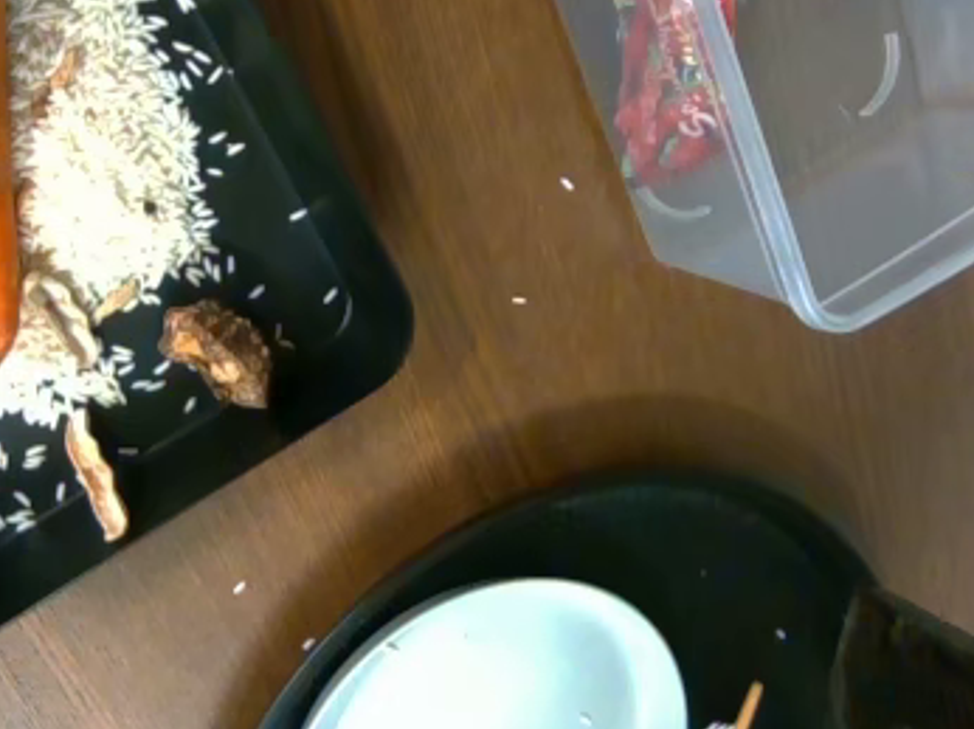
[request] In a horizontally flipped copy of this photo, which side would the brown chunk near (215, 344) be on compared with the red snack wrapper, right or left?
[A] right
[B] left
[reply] A
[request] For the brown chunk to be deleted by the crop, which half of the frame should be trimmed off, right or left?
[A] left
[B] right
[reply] A
